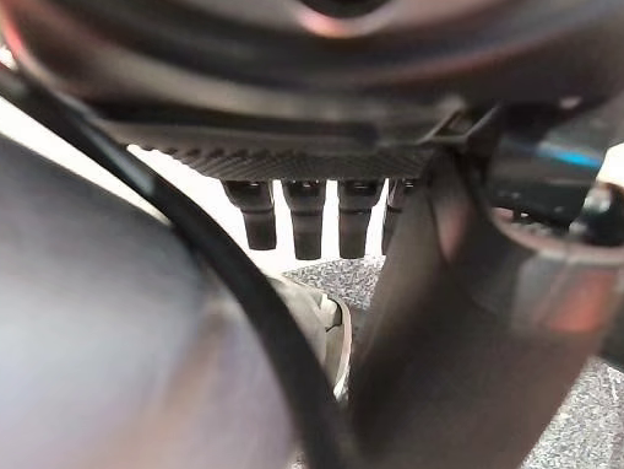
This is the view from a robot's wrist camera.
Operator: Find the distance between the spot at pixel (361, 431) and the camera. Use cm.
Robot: 8.5
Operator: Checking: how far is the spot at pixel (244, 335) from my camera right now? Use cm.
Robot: 8.1
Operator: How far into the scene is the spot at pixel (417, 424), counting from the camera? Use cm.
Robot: 7.4
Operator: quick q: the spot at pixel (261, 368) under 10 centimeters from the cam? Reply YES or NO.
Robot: YES
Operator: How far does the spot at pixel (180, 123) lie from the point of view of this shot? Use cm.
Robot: 6.6
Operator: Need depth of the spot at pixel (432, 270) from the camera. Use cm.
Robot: 6.6
